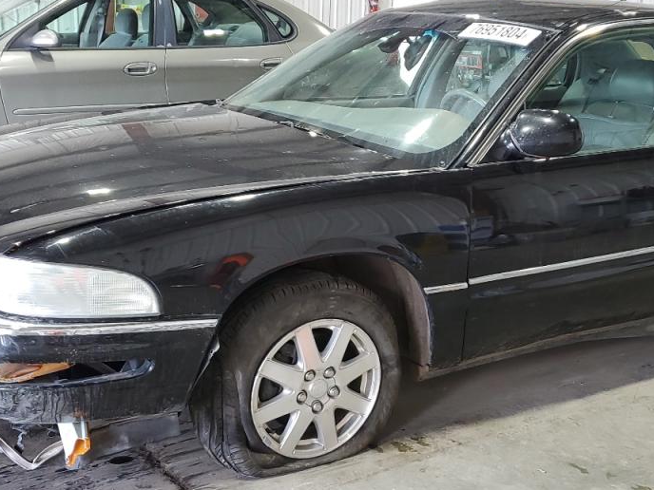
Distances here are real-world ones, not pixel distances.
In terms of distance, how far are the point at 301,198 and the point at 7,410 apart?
0.97 metres

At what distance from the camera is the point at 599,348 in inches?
160

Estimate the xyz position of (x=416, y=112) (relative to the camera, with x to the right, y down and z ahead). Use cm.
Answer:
(31, -46, 328)

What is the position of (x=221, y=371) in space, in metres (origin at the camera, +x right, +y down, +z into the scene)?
(-0.30, 0.37, 2.74)

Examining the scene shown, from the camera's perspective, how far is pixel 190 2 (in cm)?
663

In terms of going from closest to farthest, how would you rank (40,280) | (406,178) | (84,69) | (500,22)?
(40,280) < (406,178) < (500,22) < (84,69)

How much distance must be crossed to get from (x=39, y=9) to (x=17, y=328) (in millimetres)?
4366

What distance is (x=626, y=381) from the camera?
3.73m

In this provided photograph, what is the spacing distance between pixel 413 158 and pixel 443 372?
728 millimetres

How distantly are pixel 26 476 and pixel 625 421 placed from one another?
2.05 m

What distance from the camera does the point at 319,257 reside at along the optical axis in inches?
109

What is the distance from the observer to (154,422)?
9.05 feet

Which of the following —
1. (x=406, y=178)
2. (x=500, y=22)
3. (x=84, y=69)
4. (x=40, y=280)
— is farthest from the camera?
(x=84, y=69)

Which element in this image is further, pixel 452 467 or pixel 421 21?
pixel 421 21

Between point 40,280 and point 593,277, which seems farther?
point 593,277

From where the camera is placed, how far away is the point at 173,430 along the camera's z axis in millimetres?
2783

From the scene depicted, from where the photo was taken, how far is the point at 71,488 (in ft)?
9.38

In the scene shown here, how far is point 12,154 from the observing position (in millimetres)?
3075

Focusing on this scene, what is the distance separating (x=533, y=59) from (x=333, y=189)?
35.3 inches

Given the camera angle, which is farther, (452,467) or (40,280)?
(452,467)

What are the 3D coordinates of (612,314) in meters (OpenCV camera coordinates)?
(1.06, 0.26, 3.45)

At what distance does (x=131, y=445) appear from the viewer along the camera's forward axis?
274cm

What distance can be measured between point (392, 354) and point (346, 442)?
32cm
